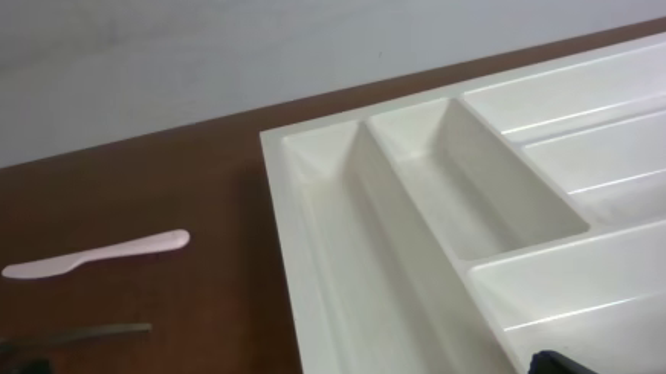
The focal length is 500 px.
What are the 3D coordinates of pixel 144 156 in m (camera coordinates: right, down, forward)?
(-0.215, -0.035, 0.552)

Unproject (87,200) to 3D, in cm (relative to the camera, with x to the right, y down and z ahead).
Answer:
(-25.2, 1.4, 49.0)

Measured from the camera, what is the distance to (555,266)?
0.279 m

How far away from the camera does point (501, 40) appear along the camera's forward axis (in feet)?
2.023

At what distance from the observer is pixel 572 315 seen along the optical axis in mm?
294

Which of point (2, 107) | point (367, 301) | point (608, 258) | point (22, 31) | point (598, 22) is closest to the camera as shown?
point (608, 258)

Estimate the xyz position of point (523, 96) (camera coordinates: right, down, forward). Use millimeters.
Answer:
(167, -79, 454)

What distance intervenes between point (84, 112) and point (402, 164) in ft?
1.265

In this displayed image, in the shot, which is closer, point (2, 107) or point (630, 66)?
point (630, 66)

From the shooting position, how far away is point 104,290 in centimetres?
37.1

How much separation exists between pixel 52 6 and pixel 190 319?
39.5cm

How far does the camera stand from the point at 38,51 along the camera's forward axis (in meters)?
0.534

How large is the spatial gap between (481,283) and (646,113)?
0.663 feet

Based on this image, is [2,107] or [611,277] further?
[2,107]

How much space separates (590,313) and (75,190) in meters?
0.484

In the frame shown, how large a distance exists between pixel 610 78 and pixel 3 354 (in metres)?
0.542

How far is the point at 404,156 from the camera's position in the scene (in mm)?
455

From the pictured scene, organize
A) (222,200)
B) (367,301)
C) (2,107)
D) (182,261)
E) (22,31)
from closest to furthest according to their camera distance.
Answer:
(367,301) < (182,261) < (222,200) < (22,31) < (2,107)

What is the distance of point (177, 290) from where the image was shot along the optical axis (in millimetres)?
359

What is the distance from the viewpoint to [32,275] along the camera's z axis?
1.315 feet

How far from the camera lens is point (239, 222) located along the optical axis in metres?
0.418

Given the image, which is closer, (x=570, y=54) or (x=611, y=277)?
(x=611, y=277)

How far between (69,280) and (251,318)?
0.174m
